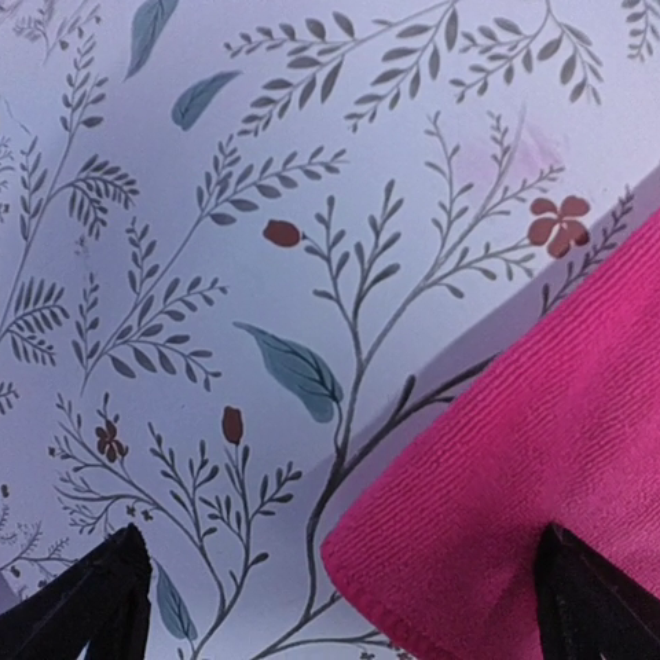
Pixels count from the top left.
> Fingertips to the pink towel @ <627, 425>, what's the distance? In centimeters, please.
roughly 6.8 cm
